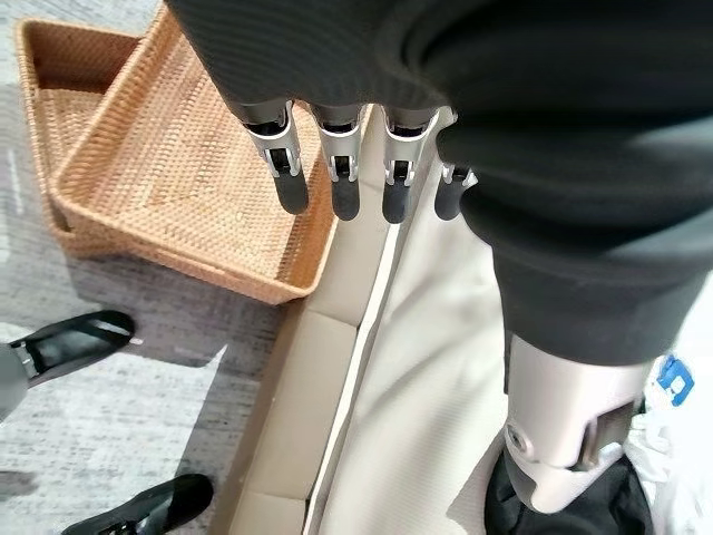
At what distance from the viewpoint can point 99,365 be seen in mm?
496

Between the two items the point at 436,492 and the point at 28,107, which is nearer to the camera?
the point at 436,492

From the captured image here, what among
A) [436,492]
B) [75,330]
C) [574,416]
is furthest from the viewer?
[75,330]

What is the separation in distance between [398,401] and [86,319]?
17.41 inches

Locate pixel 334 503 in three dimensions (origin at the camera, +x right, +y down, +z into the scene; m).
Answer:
(-0.031, 0.235, 0.374)

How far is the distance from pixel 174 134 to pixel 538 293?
53.8cm

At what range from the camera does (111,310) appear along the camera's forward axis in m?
0.505

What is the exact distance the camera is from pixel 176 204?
458 millimetres

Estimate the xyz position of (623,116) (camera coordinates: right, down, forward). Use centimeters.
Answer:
(3.3, -2.1, 4.3)

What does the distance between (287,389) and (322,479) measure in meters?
0.109

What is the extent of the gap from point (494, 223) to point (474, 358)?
327mm

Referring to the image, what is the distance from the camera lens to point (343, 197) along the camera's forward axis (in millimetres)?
171

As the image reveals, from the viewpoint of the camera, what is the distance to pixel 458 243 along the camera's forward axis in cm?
43.1

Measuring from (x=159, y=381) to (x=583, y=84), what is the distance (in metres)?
0.621

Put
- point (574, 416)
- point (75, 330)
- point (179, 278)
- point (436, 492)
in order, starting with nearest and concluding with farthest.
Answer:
point (574, 416)
point (436, 492)
point (75, 330)
point (179, 278)

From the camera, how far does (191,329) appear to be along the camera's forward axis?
56.1 centimetres

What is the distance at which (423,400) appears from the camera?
1.201 ft

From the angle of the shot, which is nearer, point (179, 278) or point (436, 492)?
point (436, 492)

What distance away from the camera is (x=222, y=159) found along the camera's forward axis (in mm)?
494

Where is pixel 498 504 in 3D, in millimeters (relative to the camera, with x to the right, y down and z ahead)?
(119, 193, 304)

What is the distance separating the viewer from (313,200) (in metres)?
0.529

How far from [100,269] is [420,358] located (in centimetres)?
47.8
